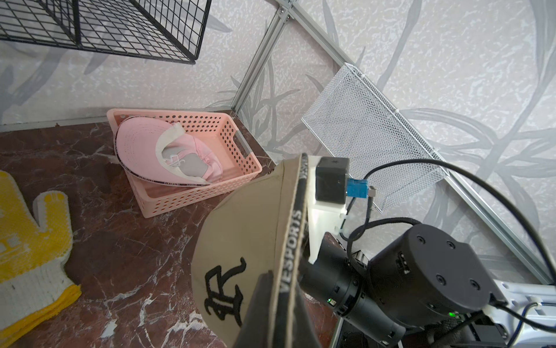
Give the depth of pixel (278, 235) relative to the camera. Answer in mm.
79

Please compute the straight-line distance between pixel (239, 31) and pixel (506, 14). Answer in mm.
625

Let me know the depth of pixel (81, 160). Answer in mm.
382

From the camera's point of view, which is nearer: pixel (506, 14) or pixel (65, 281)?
pixel (65, 281)

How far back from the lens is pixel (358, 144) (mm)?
621

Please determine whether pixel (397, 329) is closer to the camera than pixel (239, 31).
Yes

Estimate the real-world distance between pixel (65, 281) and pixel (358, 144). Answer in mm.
692

